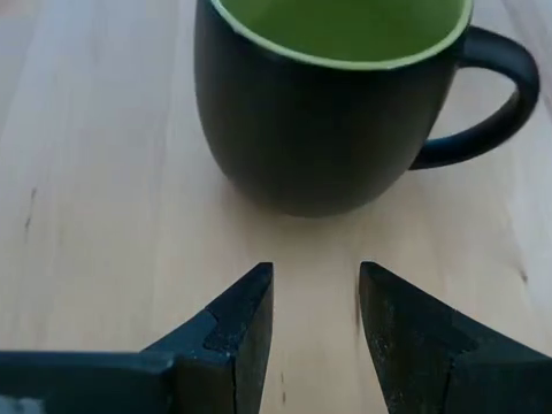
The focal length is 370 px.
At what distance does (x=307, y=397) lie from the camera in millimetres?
159

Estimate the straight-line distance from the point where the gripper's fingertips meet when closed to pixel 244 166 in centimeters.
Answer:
5.3

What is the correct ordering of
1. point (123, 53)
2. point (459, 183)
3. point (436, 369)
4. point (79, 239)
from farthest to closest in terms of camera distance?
point (123, 53), point (459, 183), point (79, 239), point (436, 369)

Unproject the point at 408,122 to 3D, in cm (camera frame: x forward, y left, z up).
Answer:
(12.1, -4.3, 2.7)

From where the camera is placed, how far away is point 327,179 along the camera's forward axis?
134mm

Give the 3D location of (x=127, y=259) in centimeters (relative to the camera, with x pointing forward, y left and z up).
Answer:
(18.1, 7.2, -2.5)

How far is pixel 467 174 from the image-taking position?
0.683ft

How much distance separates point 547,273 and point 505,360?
0.168m

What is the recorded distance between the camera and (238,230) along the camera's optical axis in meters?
0.190

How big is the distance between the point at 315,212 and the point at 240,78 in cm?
6.4

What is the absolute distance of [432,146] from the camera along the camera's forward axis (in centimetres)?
16.4

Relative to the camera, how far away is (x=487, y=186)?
0.674 feet

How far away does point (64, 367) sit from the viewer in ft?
0.115

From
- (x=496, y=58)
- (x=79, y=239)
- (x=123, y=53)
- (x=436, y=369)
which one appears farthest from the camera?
(x=123, y=53)

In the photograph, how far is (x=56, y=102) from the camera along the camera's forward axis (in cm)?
21.9

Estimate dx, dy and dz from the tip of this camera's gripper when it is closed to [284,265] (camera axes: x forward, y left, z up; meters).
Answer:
(0.074, 0.007, -0.008)

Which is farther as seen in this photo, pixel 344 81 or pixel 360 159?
pixel 360 159

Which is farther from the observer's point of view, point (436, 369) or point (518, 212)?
point (518, 212)

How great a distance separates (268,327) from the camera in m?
0.091

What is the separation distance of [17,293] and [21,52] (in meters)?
0.156

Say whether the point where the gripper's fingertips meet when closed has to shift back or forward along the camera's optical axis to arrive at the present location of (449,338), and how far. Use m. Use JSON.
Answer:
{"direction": "back", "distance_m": 0.047}

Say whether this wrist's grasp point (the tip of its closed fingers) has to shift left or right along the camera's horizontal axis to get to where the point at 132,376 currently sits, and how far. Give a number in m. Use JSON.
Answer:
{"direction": "left", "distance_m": 0.025}

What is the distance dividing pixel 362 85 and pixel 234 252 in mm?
109

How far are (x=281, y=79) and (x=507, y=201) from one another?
0.533 feet

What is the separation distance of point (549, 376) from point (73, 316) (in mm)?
181

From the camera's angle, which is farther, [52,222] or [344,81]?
[52,222]

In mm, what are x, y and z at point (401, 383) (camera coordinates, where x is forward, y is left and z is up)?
(76, -26, -37)
